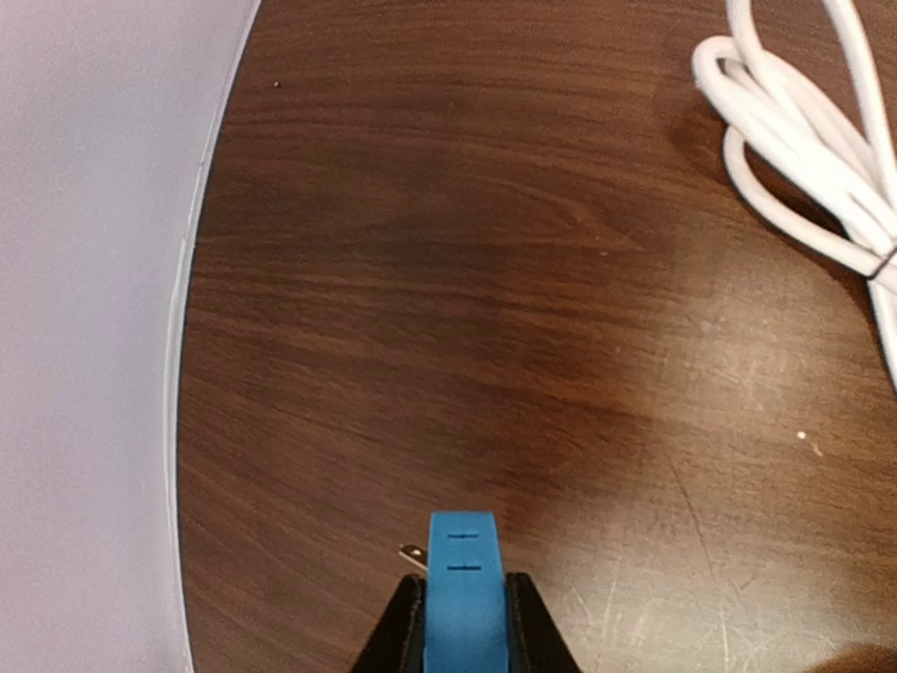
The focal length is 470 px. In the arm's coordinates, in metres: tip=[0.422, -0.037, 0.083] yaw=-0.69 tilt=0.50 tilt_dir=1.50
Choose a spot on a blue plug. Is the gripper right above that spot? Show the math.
Blue plug: at (463, 568)
Spot straight below the gripper: (465, 595)
Error right in the image ≈ -0.002 m
Error up in the image ≈ 0.005 m
Image right, in the arm's axes = (cos(yaw), sin(yaw)) = (cos(-0.69), sin(-0.69)) = (0.771, -0.637)
Image up, in the arm's axes = (-sin(yaw), cos(yaw)) = (0.637, 0.771)
Move = error right × image right + error up × image up = -0.002 × (0.771, -0.637) + 0.005 × (0.637, 0.771) = (0.002, 0.005) m
Goal = tip + move = (0.422, -0.037) + (0.002, 0.005) = (0.424, -0.032) m
Length of the move = √(0.002² + 0.005²) = 0.005 m
Lined up (within 0.02 m)? 0.005 < 0.02, so yes
